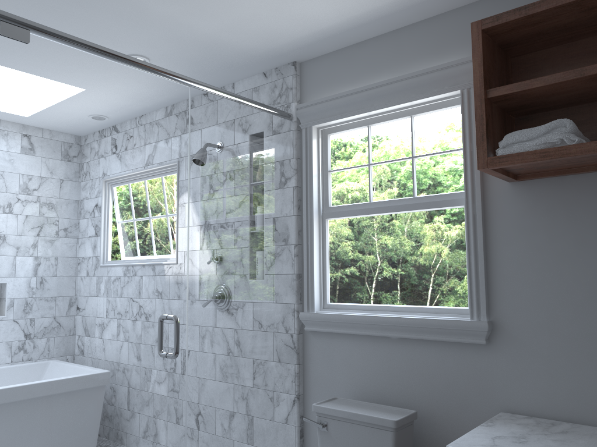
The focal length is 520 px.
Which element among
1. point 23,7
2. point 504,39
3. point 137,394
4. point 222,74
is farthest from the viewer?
point 137,394

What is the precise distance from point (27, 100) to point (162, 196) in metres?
2.05

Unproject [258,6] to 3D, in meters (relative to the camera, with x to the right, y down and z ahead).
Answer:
(-0.18, -0.99, 2.35)

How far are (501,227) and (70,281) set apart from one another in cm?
501

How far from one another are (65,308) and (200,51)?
3.91 metres

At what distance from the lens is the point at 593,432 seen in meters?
1.83

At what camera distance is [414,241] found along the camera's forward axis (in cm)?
1468

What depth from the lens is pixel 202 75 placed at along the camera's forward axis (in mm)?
3157

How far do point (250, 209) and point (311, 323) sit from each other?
3499 mm

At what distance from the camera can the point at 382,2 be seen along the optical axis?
91.3 inches

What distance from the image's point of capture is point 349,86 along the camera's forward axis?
8.99ft

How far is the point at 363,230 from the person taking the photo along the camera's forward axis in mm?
15246

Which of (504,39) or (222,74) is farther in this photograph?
(222,74)

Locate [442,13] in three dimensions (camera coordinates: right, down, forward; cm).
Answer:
(68, -99, 242)

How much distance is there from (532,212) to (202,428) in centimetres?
375

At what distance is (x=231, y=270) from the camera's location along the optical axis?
5.59 m

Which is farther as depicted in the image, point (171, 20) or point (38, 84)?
point (38, 84)

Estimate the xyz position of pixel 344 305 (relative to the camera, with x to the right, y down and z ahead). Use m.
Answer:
(0.24, 0.43, 2.71)

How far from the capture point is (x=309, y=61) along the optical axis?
9.62 ft

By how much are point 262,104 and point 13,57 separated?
420 centimetres

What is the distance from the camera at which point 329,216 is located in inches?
111

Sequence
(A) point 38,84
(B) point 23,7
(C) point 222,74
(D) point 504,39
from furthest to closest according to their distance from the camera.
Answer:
(A) point 38,84 → (C) point 222,74 → (B) point 23,7 → (D) point 504,39

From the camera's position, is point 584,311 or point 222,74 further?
point 222,74
